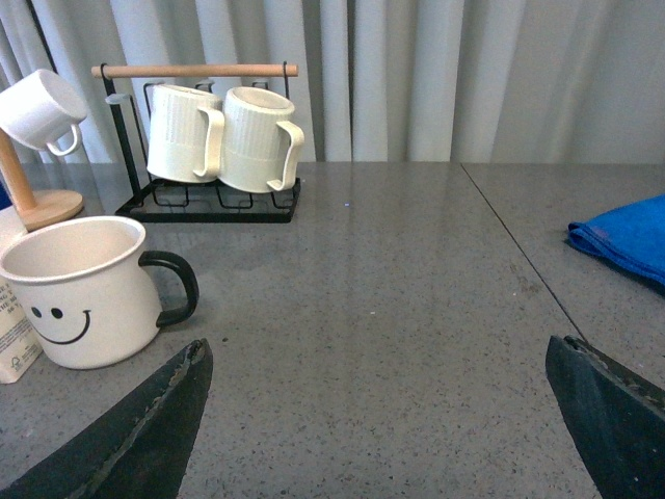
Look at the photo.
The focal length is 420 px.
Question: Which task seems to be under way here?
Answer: Putting mugs on a rack

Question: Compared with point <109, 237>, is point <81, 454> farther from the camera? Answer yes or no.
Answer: No

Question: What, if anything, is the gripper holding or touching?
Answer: The gripper is open and isn't holding or touching anything.

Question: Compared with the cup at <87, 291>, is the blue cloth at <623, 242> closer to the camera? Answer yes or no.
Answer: No

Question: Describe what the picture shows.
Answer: An open black gripper faces a grey speckled tabletop with a smiley-face mug with a black handle at left, two cream mugs on a black rack with a wooden bar, another white mug hung on a wooden stand, and a blue cloth at right, in front of a pale curtain.

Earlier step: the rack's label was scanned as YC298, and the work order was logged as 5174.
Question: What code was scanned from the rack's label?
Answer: YC298

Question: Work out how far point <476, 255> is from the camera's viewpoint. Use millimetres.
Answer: 448

